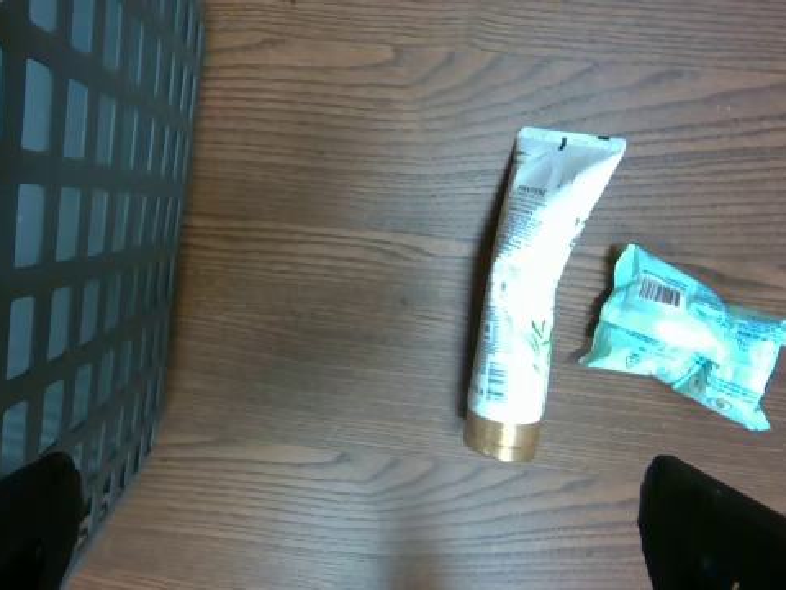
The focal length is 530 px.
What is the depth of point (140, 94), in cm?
24.1
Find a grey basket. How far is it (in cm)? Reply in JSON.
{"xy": [13, 187], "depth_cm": 15.4}
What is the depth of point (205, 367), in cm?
38.8
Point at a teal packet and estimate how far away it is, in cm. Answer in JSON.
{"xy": [683, 338], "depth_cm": 32.2}
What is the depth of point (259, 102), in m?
0.36
